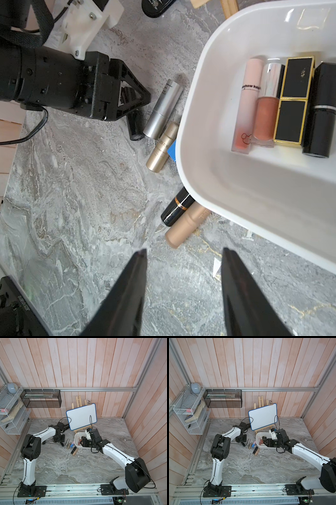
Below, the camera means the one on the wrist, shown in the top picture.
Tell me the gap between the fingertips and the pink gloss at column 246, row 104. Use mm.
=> 160
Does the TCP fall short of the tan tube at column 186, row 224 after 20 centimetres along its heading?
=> Nope.
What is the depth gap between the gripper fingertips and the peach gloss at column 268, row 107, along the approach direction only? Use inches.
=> 5.2
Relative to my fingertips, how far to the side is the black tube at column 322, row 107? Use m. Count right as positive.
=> 0.108
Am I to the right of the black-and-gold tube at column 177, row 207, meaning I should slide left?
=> Yep.
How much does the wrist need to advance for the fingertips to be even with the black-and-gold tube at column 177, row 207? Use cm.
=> 12.6
